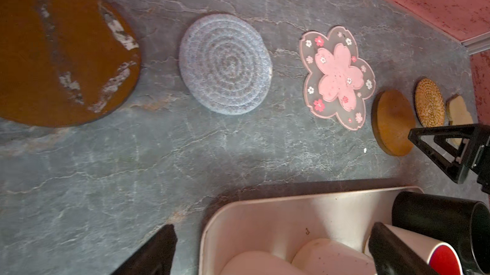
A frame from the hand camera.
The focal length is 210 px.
If a push sent the grey woven round sliding away from the brown disc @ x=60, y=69, which direction would it head from the camera's viewpoint, right or left?
[A] left [B] right
Answer:
B
Would a robot be mistaken if it reported that the grey woven round appears left of the brown disc in the camera image?
[A] no [B] yes
Answer:
B
